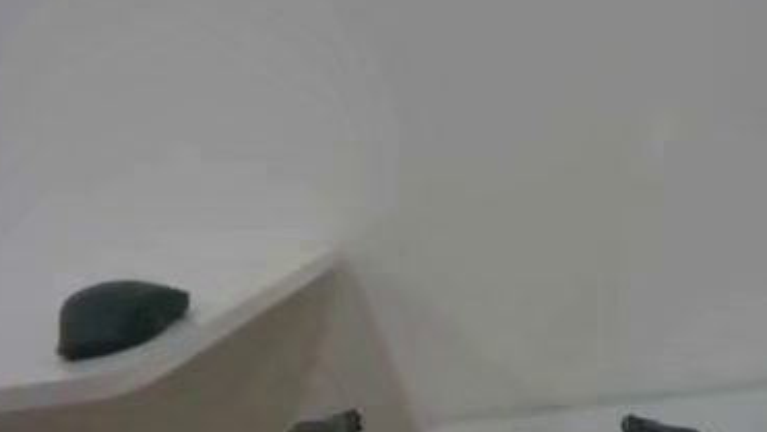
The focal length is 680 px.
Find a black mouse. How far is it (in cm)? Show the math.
Pixel: (118, 313)
Opposite edges: (61, 327), (189, 301)
Size in the image = sqrt((189 - 61)^2 + (327 - 301)^2) = 131 px
Actual size ≈ 8.8 cm
Distance = focal length * actual size / size in the image = 680 * 8.8 / 131 = 45.7 cm
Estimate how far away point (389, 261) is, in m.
0.70
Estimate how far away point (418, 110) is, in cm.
65.7
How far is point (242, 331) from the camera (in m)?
0.75
